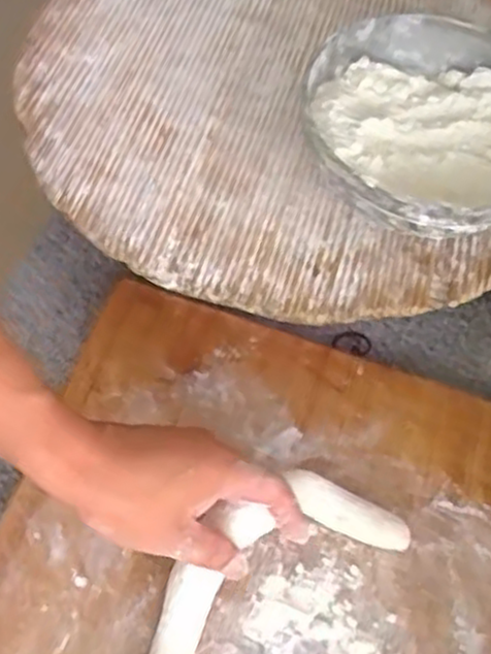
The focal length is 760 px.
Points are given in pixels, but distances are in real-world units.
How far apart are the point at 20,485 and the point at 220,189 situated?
0.244m

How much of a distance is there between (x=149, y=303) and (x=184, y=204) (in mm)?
103

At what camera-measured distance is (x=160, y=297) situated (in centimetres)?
59.4

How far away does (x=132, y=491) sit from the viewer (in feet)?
1.379

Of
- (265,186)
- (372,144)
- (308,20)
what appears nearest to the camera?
(372,144)

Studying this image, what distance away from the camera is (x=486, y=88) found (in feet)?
1.682

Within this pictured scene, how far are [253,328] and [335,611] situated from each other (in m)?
0.202

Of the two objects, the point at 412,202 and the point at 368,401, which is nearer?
the point at 412,202

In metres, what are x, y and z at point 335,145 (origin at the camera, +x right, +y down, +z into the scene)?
(0.056, -0.113, 0.467)

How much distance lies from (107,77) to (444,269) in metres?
0.290

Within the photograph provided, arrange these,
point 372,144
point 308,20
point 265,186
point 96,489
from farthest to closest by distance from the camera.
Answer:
1. point 308,20
2. point 265,186
3. point 372,144
4. point 96,489

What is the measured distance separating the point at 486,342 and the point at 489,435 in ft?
0.308

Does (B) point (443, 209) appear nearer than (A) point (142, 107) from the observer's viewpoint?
Yes

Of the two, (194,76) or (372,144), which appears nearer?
(372,144)

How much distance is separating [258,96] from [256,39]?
0.069 meters

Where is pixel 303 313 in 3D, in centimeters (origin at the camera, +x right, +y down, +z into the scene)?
(3.7, -1.0, 49.1)

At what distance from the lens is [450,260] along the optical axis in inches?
20.66

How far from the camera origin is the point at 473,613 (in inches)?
20.38

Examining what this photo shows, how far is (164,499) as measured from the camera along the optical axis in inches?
16.76

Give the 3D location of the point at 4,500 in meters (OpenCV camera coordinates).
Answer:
(-0.170, 0.121, 0.539)

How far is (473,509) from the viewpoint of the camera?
54.8 centimetres

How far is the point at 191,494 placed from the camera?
0.431 meters

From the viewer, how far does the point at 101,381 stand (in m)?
0.558
